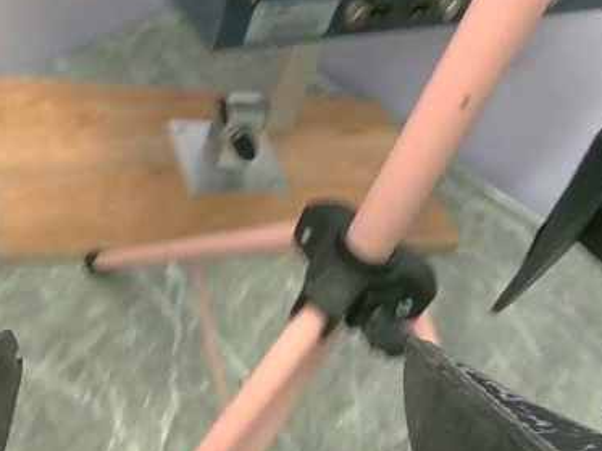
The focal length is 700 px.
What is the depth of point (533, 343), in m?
0.645
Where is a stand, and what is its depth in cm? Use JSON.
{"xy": [368, 290], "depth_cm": 26.2}
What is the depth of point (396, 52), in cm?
82.1
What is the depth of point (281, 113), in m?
0.635
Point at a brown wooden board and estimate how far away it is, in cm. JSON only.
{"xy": [89, 185], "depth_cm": 60.5}
